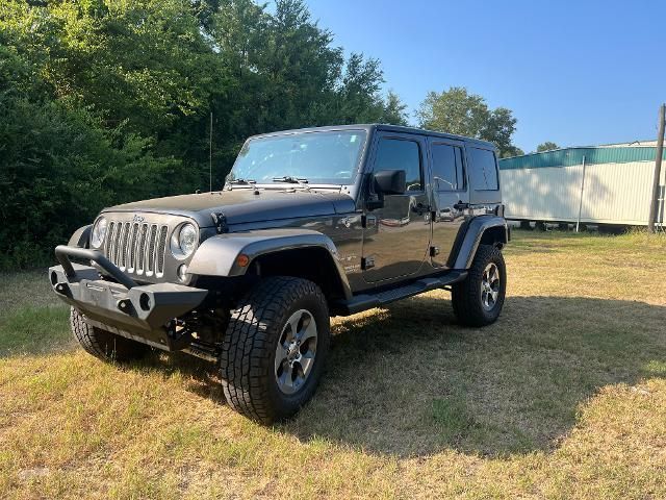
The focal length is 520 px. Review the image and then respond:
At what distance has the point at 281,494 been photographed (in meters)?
2.46

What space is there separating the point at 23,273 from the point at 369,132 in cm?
666

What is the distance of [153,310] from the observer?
270 centimetres

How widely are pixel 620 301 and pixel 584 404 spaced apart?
13.6 feet

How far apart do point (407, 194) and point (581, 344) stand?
2252mm

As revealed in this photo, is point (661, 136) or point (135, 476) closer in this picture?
point (135, 476)

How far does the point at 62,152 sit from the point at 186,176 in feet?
19.2

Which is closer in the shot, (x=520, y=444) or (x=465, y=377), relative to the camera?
(x=520, y=444)

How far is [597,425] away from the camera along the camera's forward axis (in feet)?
10.6

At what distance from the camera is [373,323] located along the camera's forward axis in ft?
18.3

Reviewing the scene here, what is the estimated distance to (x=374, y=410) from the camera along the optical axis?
3375mm

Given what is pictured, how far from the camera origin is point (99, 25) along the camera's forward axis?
11.5m

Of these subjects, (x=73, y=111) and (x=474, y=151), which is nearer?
(x=474, y=151)

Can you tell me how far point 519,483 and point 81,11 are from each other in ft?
42.7

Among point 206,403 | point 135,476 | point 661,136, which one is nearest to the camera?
point 135,476

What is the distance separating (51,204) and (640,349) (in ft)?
27.7

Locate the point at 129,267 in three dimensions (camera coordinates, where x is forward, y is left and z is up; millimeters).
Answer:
(3238, 1275, -108)

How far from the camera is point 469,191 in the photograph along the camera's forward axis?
216 inches

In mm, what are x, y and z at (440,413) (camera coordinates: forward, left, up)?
(3297, -687, -1039)

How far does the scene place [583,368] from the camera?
168 inches

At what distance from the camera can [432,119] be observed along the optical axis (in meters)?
63.3

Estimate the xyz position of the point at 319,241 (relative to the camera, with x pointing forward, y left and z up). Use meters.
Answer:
(3.30, 0.08, 0.06)

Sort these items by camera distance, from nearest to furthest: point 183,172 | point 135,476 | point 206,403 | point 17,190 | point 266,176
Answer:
point 135,476 → point 206,403 → point 266,176 → point 17,190 → point 183,172
